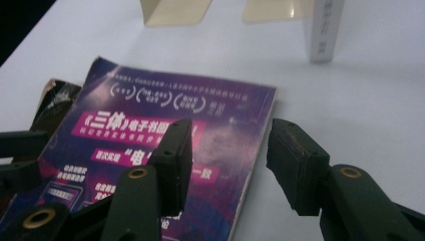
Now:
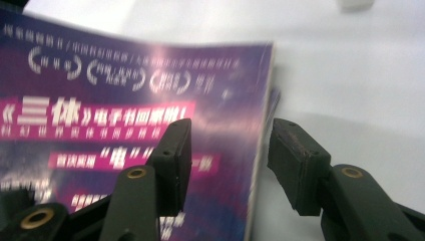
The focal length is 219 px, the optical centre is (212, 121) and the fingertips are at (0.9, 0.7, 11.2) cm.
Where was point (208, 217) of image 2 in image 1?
[202, 217]
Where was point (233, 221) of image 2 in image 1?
[221, 222]
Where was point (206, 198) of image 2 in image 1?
[201, 200]
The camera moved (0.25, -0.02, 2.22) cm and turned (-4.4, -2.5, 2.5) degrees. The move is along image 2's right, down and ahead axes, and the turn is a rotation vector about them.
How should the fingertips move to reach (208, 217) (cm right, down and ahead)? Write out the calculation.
Same point in image 1: (202, 217)
Lens distortion: small
With the camera's turn undone = (202, 217) rotated by (4.4, 2.5, -2.5) degrees = (215, 198)
Disparity in y = 198 - 217 = -19 px
Pixels from centre = 198 - 121 = 77 px
Depth = (focal length · move down - pixels from centre · move ahead) / disparity = (219 · (-0.02) - 77 · 2.22) / (-19) = (-4.38 - 170.94) / (-19) = -175.32 / (-19) = 9.2 cm
Right of the camera = (x - centre x) · depth / focal length = (208 - 212) · 9.2 / 219 = -0.2 cm
Down from the camera = (y - centre y) · depth / focal length = (217 - 121) · 9.2 / 219 = 4.0 cm
From the fingertips = (right, down, depth) - fingertips = (-0.2, 4.0, 9.2) - (0.9, 0.7, 11.2) = (-1.1, 3.3, -2.0) cm
Would the fingertips close on that exact spot? no
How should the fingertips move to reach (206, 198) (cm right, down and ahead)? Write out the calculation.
Same point in image 1: (201, 200)
Lens distortion: small
With the camera's turn undone = (201, 200) rotated by (4.4, 2.5, -2.5) degrees = (214, 182)
Disparity in y = 182 - 198 = -16 px
Pixels from centre = 182 - 121 = 61 px
Depth = (focal length · move down - pixels from centre · move ahead) / disparity = (219 · (-0.02) - 61 · 2.22) / (-16) = (-4.38 - 135.42) / (-16) = -139.8 / (-16) = 8.7 cm
Right of the camera = (x - centre x) · depth / focal length = (206 - 212) · 8.7 / 219 = -0.2 cm
Down from the camera = (y - centre y) · depth / focal length = (198 - 121) · 8.7 / 219 = 3.1 cm
From the fingertips = (right, down, depth) - fingertips = (-0.2, 3.1, 8.7) - (0.9, 0.7, 11.2) = (-1.1, 2.4, -2.5) cm
Would the fingertips close on that exact spot? maybe
